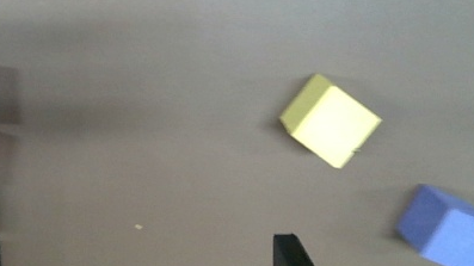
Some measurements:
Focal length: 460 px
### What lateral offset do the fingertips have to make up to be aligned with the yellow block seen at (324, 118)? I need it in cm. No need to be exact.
right: 16

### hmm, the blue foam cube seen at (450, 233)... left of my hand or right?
right

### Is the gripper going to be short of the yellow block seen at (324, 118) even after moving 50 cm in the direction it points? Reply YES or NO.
NO

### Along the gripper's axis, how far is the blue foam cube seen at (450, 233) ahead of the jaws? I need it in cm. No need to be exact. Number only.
28

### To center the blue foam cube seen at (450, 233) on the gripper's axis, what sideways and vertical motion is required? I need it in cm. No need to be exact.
right: 30, then down: 13

